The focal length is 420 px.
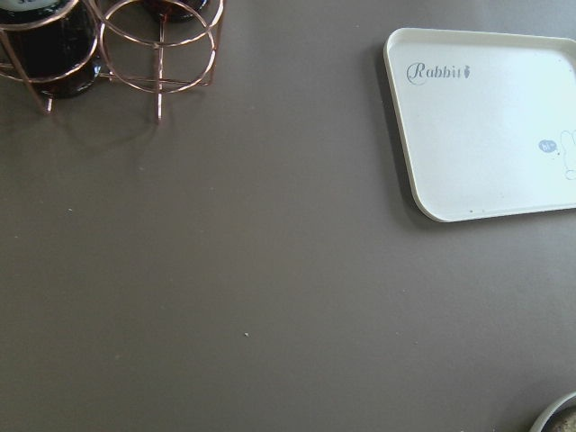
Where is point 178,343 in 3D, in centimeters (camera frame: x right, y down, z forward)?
(-8.7, 9.9, 33.3)

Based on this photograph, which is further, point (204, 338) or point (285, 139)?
point (285, 139)

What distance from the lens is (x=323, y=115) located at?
42.0 centimetres

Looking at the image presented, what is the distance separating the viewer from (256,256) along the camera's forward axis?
36.8 centimetres

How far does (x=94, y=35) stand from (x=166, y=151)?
10.3 centimetres

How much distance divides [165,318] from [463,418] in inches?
11.27

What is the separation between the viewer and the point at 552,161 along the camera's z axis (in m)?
0.493

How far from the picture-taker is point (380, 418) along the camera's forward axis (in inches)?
14.35

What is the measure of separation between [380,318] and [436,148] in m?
0.193

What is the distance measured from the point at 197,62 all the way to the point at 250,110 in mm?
66

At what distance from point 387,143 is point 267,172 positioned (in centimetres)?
13.4

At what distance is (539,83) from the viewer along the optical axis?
1.700ft

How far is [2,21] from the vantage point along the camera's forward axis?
0.850 ft

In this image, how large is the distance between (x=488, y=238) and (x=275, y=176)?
23.7 centimetres

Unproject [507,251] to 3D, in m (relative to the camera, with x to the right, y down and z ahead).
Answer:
(0.233, 0.035, 0.445)

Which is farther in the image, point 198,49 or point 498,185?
point 498,185

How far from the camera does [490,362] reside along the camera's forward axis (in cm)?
40.8

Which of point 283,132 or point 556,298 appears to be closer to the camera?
point 283,132

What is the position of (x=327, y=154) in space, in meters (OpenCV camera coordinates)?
(0.038, -0.063, 0.411)

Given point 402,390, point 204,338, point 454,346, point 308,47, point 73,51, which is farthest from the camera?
point 308,47

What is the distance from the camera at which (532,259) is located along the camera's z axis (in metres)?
0.453

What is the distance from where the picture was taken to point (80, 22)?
0.282 metres

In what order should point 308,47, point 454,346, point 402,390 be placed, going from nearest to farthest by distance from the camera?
point 402,390, point 454,346, point 308,47
